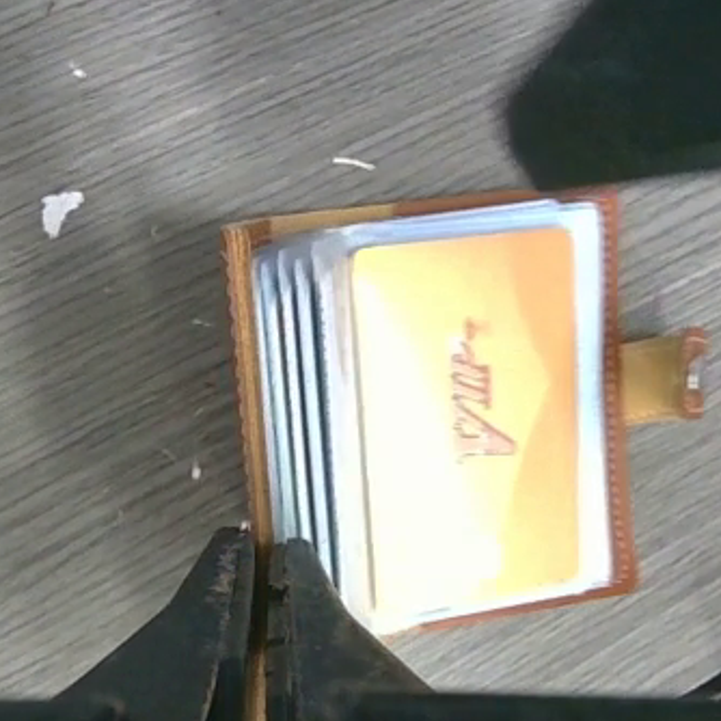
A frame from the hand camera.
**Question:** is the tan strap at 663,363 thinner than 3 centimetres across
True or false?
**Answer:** True.

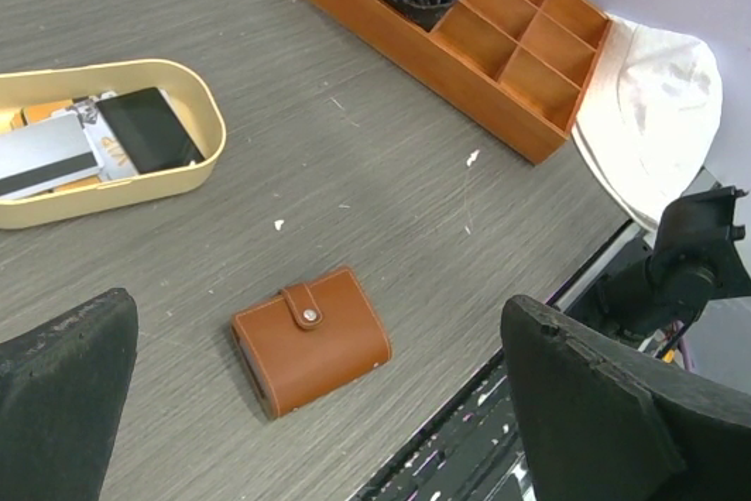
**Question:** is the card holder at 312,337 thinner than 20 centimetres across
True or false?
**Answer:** True.

